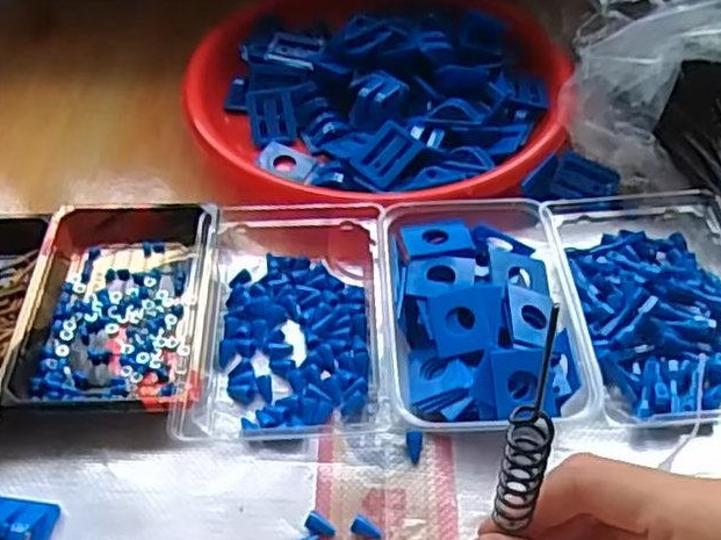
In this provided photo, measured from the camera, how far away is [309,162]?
579mm

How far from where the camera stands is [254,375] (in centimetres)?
45.0

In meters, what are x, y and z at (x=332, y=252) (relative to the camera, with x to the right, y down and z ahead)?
(-0.019, -0.012, 0.524)

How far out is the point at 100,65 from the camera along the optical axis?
0.674 meters

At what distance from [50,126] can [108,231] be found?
156mm

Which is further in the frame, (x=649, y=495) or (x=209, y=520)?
(x=209, y=520)

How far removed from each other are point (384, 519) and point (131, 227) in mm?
274

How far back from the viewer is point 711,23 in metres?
0.518

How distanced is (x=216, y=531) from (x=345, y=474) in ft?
0.239

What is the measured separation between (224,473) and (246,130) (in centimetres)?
28.9

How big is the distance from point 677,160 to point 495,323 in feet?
0.655

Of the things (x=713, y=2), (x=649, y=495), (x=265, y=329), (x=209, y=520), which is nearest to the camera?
(x=649, y=495)

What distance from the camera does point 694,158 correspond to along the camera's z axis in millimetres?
517

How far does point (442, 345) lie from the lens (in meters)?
0.439

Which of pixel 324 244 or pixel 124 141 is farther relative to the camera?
pixel 124 141

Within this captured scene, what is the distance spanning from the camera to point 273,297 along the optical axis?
1.606ft

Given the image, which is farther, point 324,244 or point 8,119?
point 8,119

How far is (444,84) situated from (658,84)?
0.538 feet

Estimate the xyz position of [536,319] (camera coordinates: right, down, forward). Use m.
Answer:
(0.105, 0.030, 0.447)

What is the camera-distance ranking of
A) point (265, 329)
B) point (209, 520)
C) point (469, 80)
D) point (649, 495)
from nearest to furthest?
point (649, 495)
point (209, 520)
point (265, 329)
point (469, 80)

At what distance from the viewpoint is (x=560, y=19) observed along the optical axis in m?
0.627

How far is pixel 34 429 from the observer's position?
43.6 cm

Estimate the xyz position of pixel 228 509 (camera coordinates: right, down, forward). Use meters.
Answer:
(-0.070, 0.127, 0.401)
